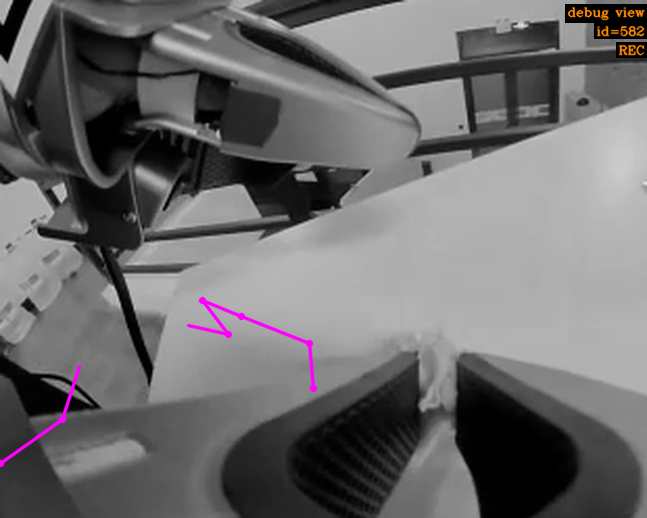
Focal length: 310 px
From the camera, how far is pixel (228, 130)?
Roughly 109 mm.
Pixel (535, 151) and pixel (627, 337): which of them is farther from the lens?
Pixel (535, 151).
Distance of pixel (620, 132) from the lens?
Roughly 187 mm.
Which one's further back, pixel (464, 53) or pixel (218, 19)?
Pixel (464, 53).
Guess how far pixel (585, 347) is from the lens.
Roughly 106 mm.
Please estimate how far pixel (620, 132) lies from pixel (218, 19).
Roughly 324 mm.
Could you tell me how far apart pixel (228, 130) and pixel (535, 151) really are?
Roughly 245 mm.
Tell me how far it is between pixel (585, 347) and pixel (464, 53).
Roughly 6173 mm.
